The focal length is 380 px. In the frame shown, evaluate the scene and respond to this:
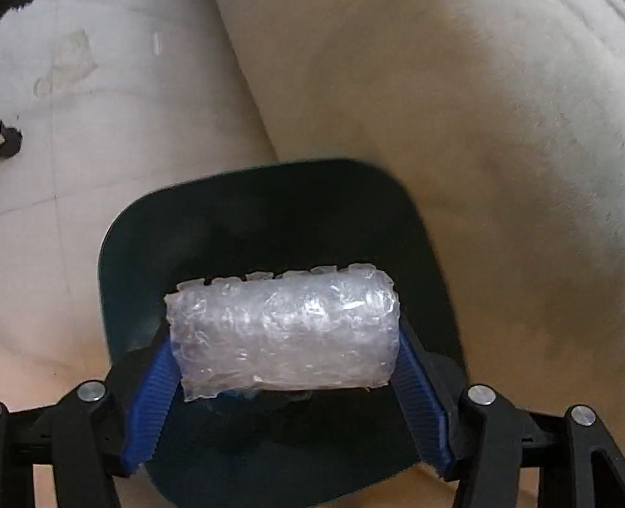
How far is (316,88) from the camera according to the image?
1.074 feet

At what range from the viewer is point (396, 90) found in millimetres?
243

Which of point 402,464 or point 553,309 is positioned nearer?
point 553,309

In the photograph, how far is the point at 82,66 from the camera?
520mm

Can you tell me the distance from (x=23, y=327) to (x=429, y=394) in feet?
1.766

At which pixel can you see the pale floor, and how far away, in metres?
[92,16], 0.549 metres

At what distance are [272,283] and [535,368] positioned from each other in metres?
0.178

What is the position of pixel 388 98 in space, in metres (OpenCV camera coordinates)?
(0.056, -0.110, 0.251)

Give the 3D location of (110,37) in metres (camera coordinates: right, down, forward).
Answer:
(-0.377, -0.401, 0.550)

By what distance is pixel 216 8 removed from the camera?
2.063ft

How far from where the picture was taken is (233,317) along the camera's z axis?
94 millimetres

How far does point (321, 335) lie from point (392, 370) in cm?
2.6

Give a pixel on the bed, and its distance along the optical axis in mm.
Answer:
[443, 29], 200 mm

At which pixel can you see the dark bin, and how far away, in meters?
[264,208], 0.292 meters

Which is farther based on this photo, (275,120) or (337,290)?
(275,120)

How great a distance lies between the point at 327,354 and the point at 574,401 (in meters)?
0.169

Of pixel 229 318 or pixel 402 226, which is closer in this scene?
pixel 229 318

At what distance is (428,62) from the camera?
8.50 inches

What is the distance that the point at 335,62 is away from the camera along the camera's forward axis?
292 mm

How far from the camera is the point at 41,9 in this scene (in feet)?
1.701
